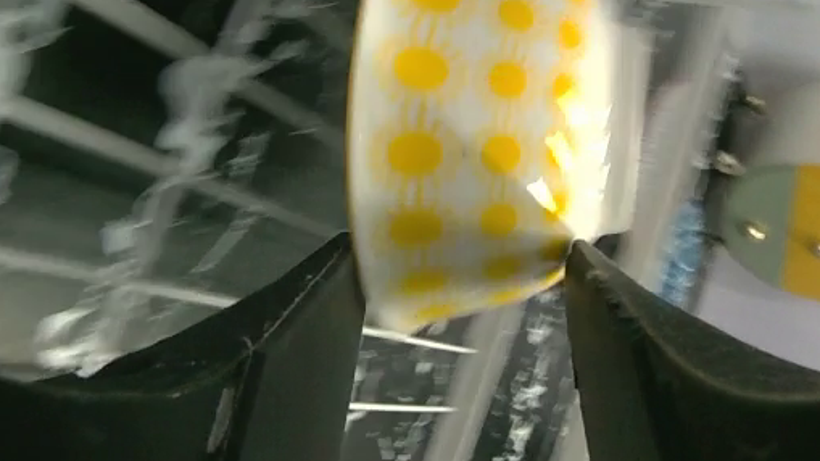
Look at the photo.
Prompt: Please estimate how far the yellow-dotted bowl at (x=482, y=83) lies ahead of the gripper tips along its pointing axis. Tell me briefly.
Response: Looks like 0.013 m.

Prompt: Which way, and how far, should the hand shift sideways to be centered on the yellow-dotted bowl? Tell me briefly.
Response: Looks like 0.004 m to the right.

